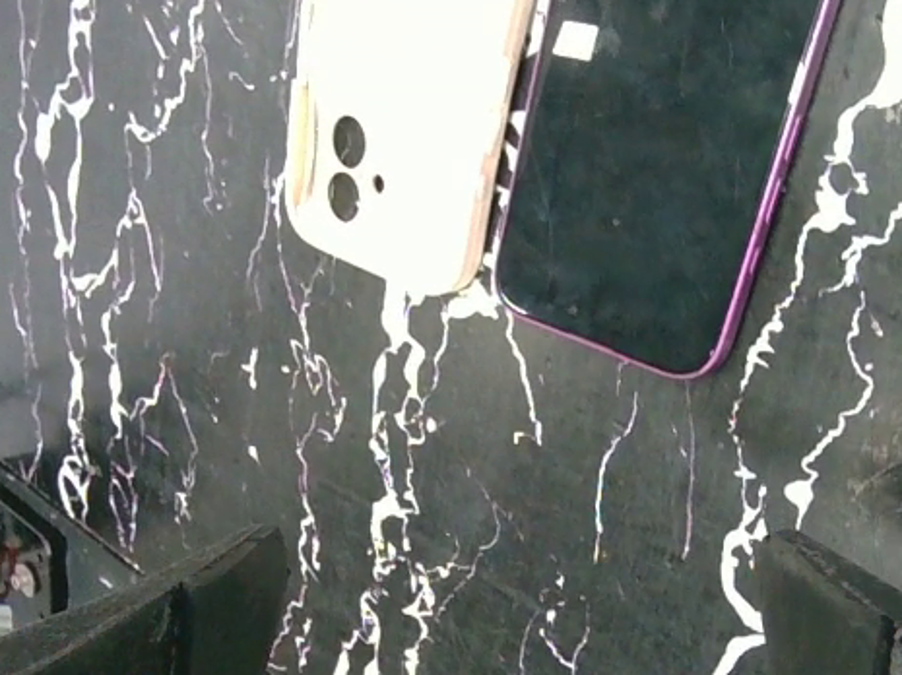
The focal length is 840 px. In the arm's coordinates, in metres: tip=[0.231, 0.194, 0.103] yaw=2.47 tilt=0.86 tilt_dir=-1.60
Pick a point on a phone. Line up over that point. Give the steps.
Phone: at (683, 51)
Spot straight below the gripper: (724, 452)
Offset right in the image ≈ -0.011 m
Offset up in the image ≈ 0.099 m
Image right, in the arm's axes = (cos(yaw), sin(yaw)) = (cos(2.47), sin(2.47)) = (-0.783, 0.622)
Image up, in the arm's axes = (-sin(yaw), cos(yaw)) = (-0.622, -0.783)
Move = offset right × image right + offset up × image up = -0.011 × (-0.783, 0.622) + 0.099 × (-0.622, -0.783) = (-0.053, -0.084) m
Goal = tip + move = (0.231, 0.194) + (-0.053, -0.084) = (0.178, 0.110) m
Distance to move = √((-0.053)² + (-0.084)²) = 0.099 m
Lined up to begin with (within 0.02 m)? 0.099 ≥ 0.02, so no
